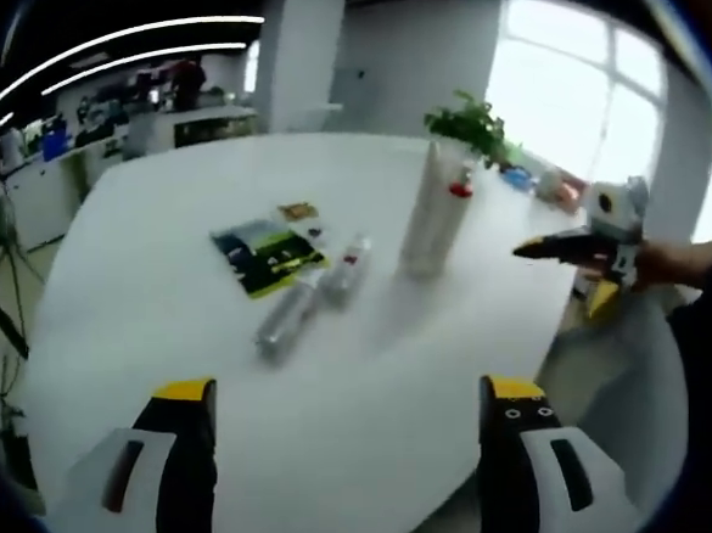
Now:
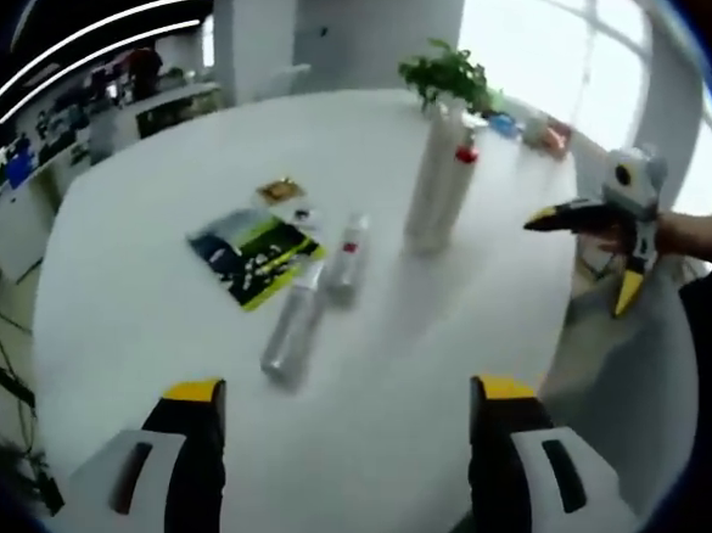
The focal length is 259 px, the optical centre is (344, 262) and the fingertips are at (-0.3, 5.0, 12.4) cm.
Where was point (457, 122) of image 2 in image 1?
[452, 159]
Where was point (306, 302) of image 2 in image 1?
[305, 296]
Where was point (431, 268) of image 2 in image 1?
[425, 289]
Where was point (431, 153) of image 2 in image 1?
[426, 186]
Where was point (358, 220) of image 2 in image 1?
[361, 240]
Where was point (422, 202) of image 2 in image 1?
[418, 229]
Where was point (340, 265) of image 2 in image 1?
[339, 272]
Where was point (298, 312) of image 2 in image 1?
[297, 303]
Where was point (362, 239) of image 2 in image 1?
[362, 255]
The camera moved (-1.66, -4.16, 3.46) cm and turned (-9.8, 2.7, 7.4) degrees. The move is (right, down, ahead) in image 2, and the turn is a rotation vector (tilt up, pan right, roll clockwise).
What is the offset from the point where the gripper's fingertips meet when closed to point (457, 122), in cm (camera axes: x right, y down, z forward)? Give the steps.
In image 1: (452, 159)
Lens distortion: too large to triangulate
Depth by eye ≈ 20.9 cm
Right of the camera ≈ 11.0 cm
Down from the camera ≈ -13.7 cm
From the fingertips = (right, down, depth) - fingertips = (11.0, -13.7, 20.9) - (-0.3, 5.0, 12.4) = (11.3, -18.7, 8.5) cm
Would the fingertips close on that exact spot? no
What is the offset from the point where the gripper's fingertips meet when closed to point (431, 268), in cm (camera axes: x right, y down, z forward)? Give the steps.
In image 1: (425, 289)
Lens distortion: small
With the camera's turn undone = (425, 289) rotated by (9.8, -2.7, -7.4) degrees = (412, 235)
Parallax in y = 235 - 268 = -33 px
Pixels from centre = 235 - 262 = -27 px
Depth = (focal length * move down - pixels from centre * move ahead) / parallax = (259 * (-4.16) - (-27) * 3.46) / (-33) = (-1077.44 - (-93.42)) / (-33) = -984.02 / (-33) = 29.8 cm
Right of the camera ≈ 10.4 cm
Down from the camera ≈ 0.7 cm
From the fingertips = (right, down, depth) - fingertips = (10.4, 0.7, 29.8) - (-0.3, 5.0, 12.4) = (10.7, -4.3, 17.4) cm
Would the fingertips close on that exact spot? no
